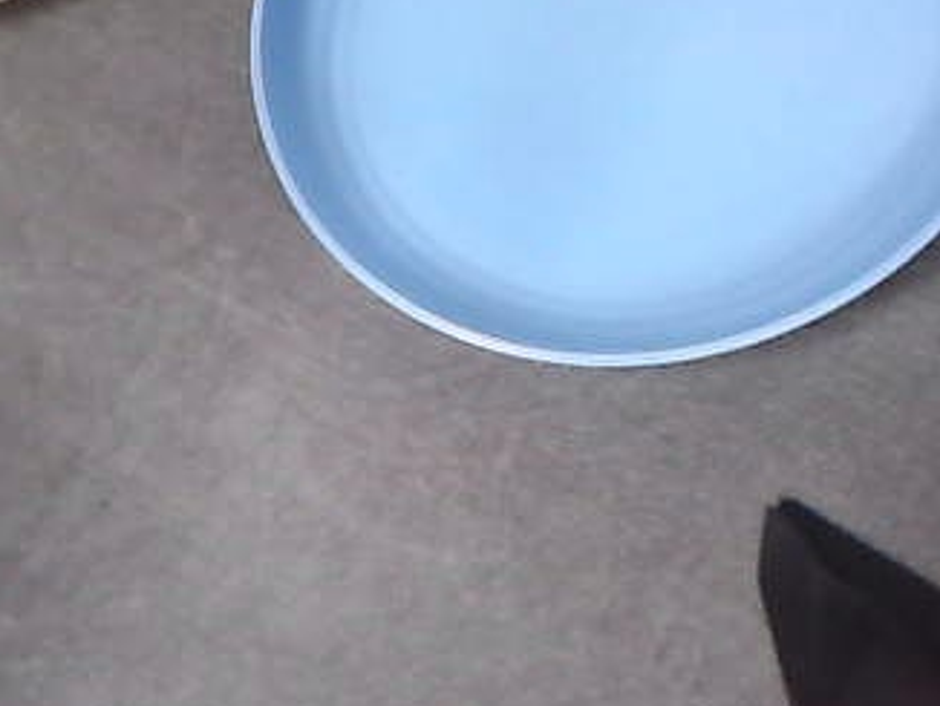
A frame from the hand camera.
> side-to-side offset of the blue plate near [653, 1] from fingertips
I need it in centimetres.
right: 7.7
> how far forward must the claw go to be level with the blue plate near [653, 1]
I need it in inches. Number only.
9.7
